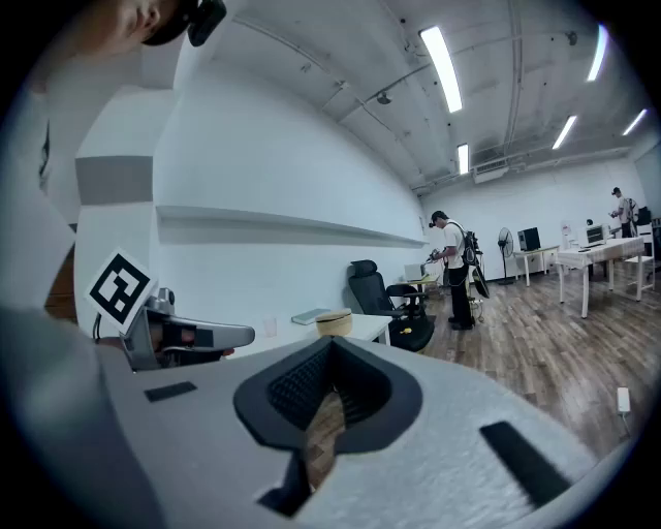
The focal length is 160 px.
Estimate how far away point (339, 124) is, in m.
1.869
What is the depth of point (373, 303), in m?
1.500
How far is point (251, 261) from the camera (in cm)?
95.6
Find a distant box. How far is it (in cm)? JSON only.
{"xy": [334, 322], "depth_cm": 72.9}
